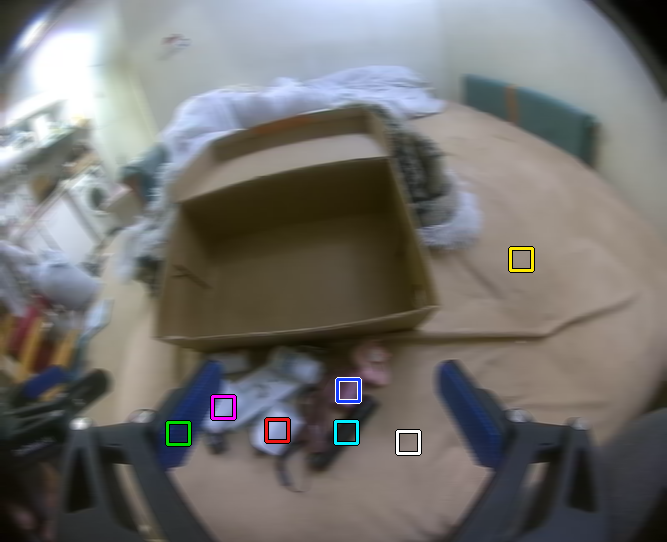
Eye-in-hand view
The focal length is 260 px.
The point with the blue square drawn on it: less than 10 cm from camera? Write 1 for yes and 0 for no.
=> 0
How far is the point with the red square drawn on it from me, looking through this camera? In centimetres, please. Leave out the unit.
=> 19.9
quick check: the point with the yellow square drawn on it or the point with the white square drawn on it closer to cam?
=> point with the white square drawn on it
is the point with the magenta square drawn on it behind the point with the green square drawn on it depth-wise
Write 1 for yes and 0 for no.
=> 1
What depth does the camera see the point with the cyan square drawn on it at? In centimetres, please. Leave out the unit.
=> 20.8
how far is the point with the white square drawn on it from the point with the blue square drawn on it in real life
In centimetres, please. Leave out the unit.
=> 7.9
